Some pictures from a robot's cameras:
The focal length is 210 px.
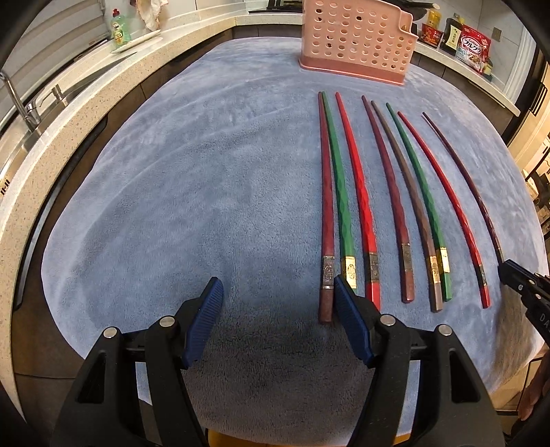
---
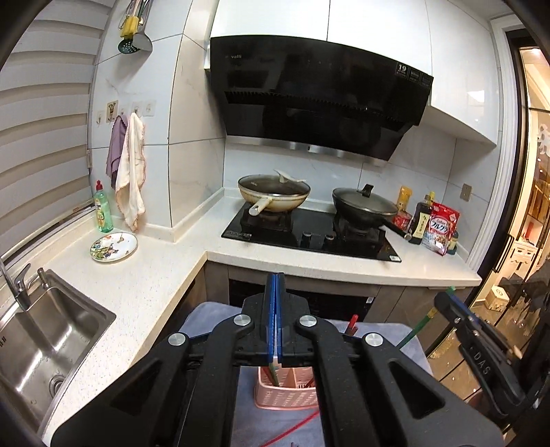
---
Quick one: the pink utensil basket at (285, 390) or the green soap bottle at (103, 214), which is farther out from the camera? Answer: The green soap bottle.
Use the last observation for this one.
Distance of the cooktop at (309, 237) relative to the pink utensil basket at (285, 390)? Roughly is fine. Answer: Approximately 24 inches.
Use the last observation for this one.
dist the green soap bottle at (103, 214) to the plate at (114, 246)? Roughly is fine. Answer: Approximately 7 inches.
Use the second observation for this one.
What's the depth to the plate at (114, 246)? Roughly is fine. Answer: Approximately 24 inches.
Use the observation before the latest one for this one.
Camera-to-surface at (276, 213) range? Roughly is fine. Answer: Approximately 5 inches.
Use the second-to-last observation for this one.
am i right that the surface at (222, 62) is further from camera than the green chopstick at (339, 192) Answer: Yes.
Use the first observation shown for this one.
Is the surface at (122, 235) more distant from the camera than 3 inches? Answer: Yes.
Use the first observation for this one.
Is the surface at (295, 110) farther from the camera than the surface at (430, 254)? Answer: Yes.
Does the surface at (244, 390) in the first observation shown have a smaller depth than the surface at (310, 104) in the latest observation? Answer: Yes.
